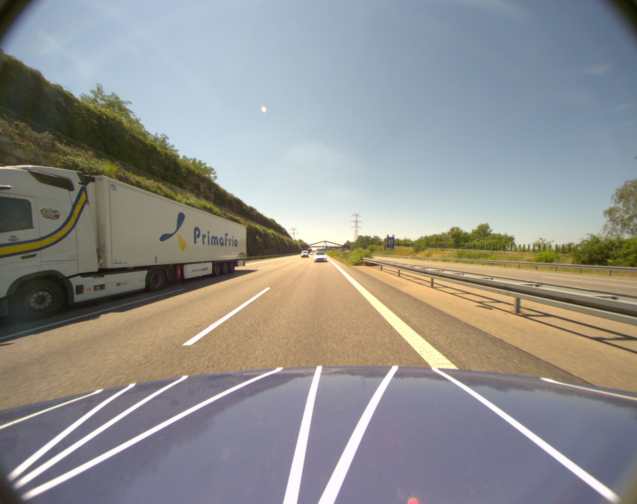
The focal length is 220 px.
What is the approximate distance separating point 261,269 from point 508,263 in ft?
94.1

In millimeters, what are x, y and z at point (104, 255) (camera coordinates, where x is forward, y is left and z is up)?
(7286, 6998, -31)

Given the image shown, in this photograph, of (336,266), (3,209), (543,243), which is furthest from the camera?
(543,243)

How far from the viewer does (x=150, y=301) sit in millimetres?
7925

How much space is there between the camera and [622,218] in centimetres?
2578

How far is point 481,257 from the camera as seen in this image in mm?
36648

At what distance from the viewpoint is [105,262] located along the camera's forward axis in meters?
7.27

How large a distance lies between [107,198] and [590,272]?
1373 inches

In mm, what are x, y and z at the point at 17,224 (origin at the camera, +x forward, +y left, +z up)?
(6417, 8660, 866)

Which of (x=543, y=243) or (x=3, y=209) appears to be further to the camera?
(x=543, y=243)

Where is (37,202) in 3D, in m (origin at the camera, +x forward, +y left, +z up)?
(5.45, 6.89, 1.27)

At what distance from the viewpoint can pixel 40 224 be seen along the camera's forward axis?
5.84m

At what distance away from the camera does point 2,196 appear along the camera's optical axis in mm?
4860

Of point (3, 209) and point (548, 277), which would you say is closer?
point (3, 209)

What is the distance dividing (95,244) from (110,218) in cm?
100

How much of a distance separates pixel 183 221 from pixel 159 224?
1.70 m

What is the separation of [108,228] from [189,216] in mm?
4499

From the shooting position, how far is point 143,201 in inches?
339

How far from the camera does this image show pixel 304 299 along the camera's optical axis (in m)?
7.81

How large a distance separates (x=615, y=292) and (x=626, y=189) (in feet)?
95.4

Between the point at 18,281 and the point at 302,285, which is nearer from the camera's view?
the point at 18,281

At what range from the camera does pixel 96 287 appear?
22.3 feet

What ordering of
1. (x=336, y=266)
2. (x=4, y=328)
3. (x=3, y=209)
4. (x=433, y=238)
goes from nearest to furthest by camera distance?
(x=3, y=209) < (x=4, y=328) < (x=336, y=266) < (x=433, y=238)
